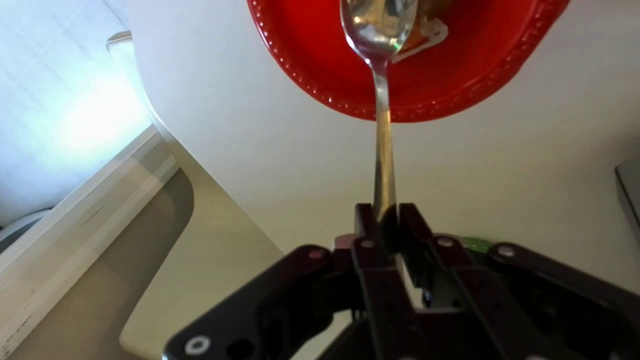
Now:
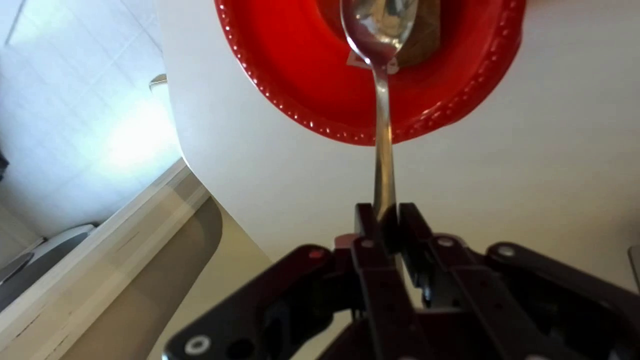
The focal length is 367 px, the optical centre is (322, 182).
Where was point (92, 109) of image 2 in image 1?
[43, 83]
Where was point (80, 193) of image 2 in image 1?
[35, 176]
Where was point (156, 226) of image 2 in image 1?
[122, 200]
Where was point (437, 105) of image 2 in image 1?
moved
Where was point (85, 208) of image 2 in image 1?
[41, 191]
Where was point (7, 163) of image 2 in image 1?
out of view
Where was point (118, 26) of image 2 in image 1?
out of view
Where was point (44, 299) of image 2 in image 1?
[2, 278]
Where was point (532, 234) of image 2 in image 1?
[519, 165]
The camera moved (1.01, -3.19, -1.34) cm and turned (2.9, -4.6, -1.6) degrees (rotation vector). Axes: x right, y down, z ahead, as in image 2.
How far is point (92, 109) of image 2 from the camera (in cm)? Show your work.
Match in image 1: (43, 83)
Lens distortion: small
Without the rotation = (43, 83) rotated by (-2.9, 4.6, 1.6) degrees = (92, 101)
Shift in y = 101 − 109 = -8 px, too small to triangulate
Depth ≈ 156.2 cm
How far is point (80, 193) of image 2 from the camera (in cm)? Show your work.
Match in image 1: (35, 176)
Lens distortion: small
Without the rotation = (35, 176) rotated by (-2.9, 4.6, 1.6) degrees = (80, 187)
Shift in y = 187 − 193 = -6 px, too small to triangulate
Depth ≈ 206.5 cm
